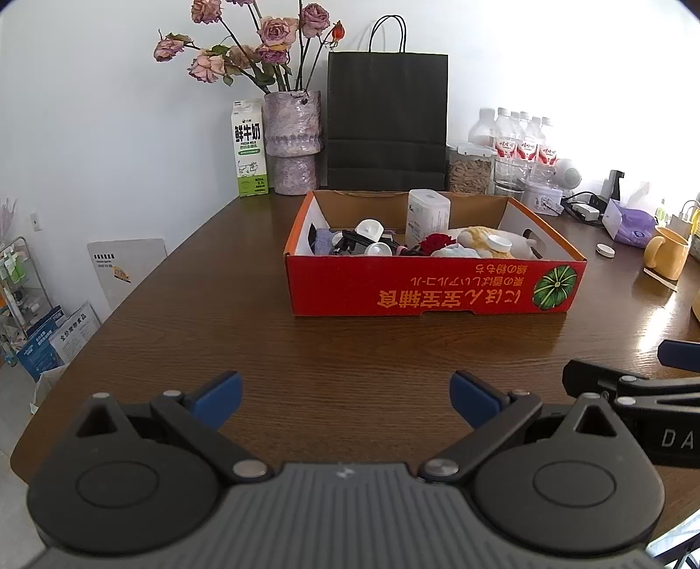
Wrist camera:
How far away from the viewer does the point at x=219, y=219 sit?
About 612mm.

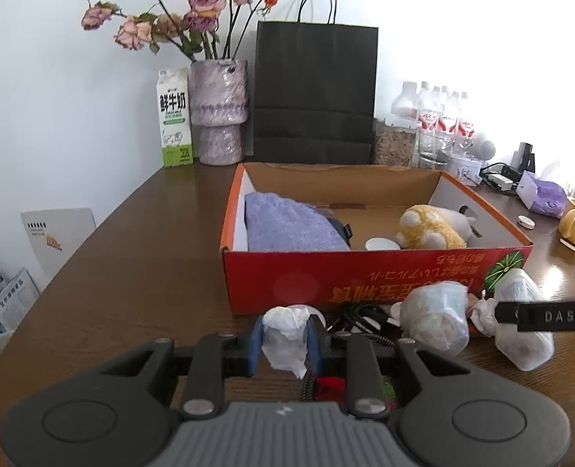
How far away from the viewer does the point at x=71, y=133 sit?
About 688mm.

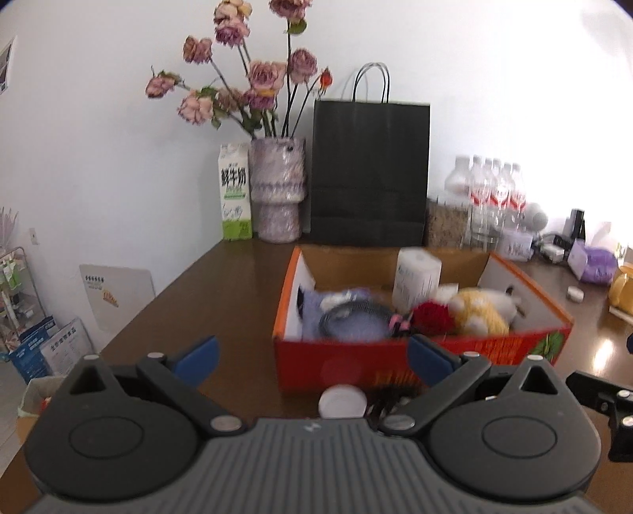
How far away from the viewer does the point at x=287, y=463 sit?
About 47mm.

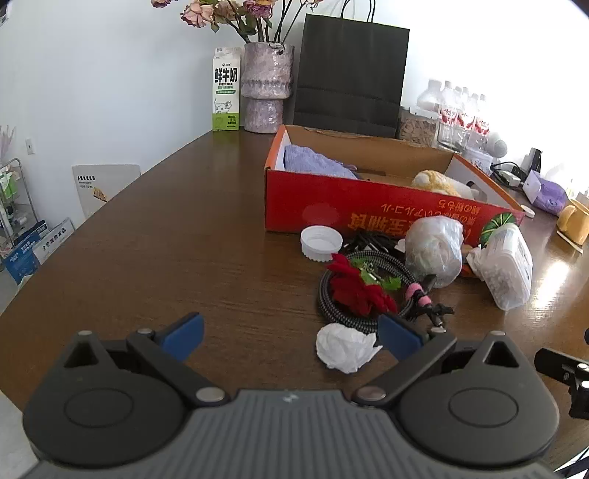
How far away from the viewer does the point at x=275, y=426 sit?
About 48mm.

